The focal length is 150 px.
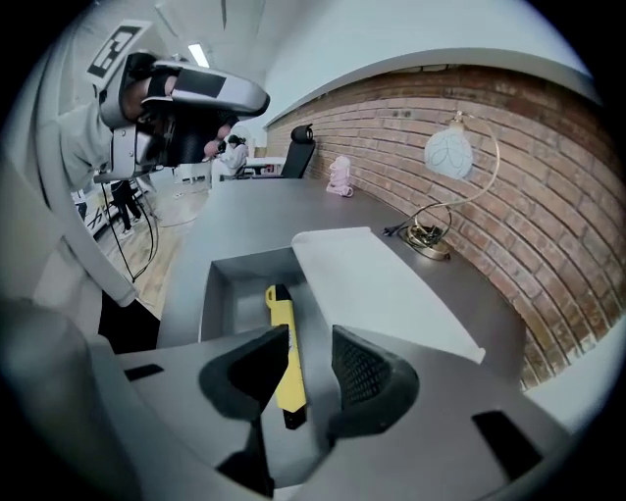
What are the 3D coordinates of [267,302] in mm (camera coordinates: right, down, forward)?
(-61, 70, 186)

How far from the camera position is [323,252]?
0.634 ft

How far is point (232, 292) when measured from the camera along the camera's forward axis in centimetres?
20.4

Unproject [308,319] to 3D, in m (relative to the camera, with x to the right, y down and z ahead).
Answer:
(-0.006, 0.095, 0.192)

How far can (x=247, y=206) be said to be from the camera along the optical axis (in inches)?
18.15

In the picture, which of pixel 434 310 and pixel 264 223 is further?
pixel 264 223

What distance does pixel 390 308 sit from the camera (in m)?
0.138

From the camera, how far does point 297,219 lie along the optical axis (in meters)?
0.422

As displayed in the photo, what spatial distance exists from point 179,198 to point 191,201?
1.582 ft

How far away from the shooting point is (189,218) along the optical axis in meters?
1.706

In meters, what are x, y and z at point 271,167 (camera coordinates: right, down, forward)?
(-0.464, -0.939, 1.503)

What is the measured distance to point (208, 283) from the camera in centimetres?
15.4

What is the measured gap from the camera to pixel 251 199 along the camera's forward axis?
0.514 m

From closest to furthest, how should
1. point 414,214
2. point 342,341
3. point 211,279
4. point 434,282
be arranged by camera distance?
point 342,341
point 211,279
point 434,282
point 414,214

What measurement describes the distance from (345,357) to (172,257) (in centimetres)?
175.4

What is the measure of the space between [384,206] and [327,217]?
1.210 ft

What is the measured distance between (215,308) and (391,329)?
0.653 ft

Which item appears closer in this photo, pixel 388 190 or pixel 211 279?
pixel 211 279

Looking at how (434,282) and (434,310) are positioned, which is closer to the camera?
(434,310)

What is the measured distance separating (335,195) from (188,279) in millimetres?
633

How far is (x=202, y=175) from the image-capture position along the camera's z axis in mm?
3026

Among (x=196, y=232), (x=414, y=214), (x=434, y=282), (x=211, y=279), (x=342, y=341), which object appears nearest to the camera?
(x=342, y=341)

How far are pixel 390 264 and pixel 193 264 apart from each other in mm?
335
